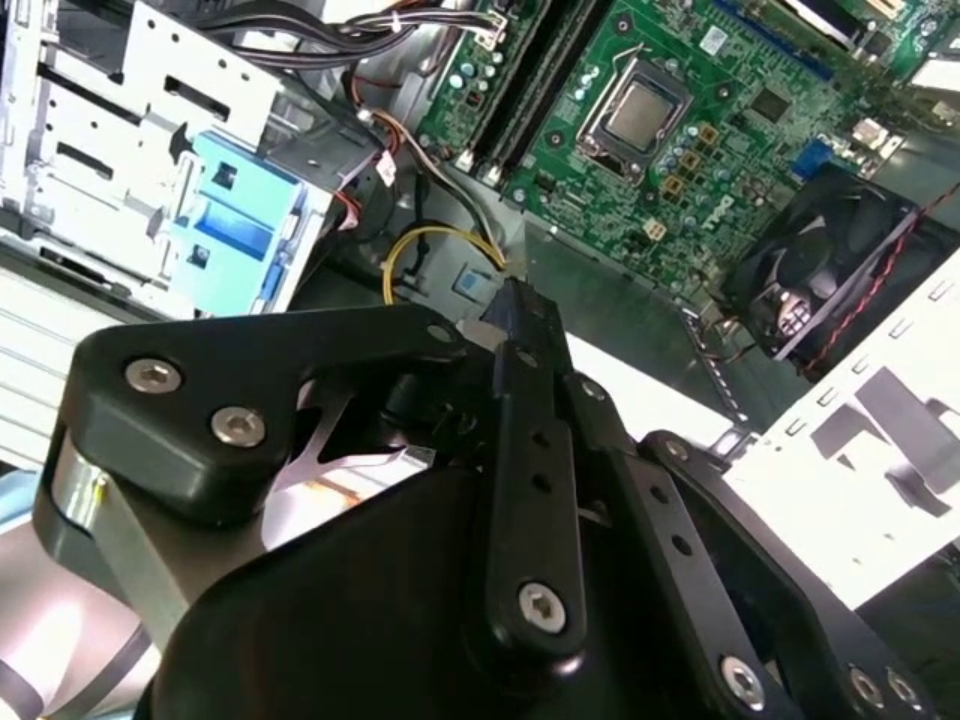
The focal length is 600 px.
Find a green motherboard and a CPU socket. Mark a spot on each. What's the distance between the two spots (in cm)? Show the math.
Green motherboard: pixel (692, 116), depth ≈ 37.2 cm
CPU socket: pixel (645, 101), depth ≈ 36.4 cm
Difference in the image plane ≈ 3.2 cm
Depth difference = 37.2 - 36.4 = 0.8 cm
Distance = √(difference in the image plane² + depth difference²) = √(3.2² + 0.8²) = 3.3 cm
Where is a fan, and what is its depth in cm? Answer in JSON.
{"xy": [825, 273], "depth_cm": 29.7}
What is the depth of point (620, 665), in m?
0.07
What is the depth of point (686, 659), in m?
0.07
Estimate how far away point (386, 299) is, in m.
0.36
